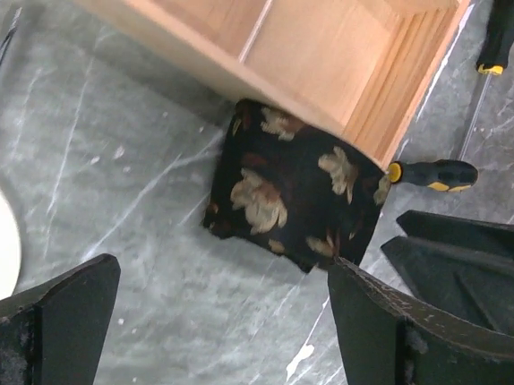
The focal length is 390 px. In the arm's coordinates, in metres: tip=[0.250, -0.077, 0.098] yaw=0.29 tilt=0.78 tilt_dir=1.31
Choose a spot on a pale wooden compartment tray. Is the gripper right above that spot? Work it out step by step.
Pale wooden compartment tray: pixel (334, 58)
Going straight down, the gripper lands at: (155, 212)
Offset right in the image ≈ 0.119 m
Offset up in the image ≈ 0.093 m
Image right, in the arm's axes = (cos(yaw), sin(yaw)) = (cos(0.29), sin(0.29)) = (0.958, 0.286)
Image up, in the arm's axes = (-sin(yaw), cos(yaw)) = (-0.286, 0.958)
Move = offset right × image right + offset up × image up = 0.119 × (0.958, 0.286) + 0.093 × (-0.286, 0.958) = (0.087, 0.123) m
Goal = tip + move = (0.250, -0.077) + (0.087, 0.123) = (0.337, 0.046) m
Length of the move = √(0.087² + 0.123²) = 0.151 m
Lined up (within 0.02 m)? 0.151 ≥ 0.02, so no
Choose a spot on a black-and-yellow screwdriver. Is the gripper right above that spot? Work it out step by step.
Black-and-yellow screwdriver: pixel (448, 175)
Going straight down, the gripper lands at: (155, 212)
Offset right in the image ≈ 0.223 m
Offset up in the image ≈ 0.015 m
Image right, in the arm's axes = (cos(yaw), sin(yaw)) = (cos(0.29), sin(0.29)) = (0.958, 0.286)
Image up, in the arm's axes = (-sin(yaw), cos(yaw)) = (-0.286, 0.958)
Move = offset right × image right + offset up × image up = 0.223 × (0.958, 0.286) + 0.015 × (-0.286, 0.958) = (0.209, 0.078) m
Goal = tip + move = (0.250, -0.077) + (0.209, 0.078) = (0.459, 0.001) m
Length of the move = √(0.209² + 0.078²) = 0.223 m
Lined up (within 0.02 m)? 0.223 ≥ 0.02, so no
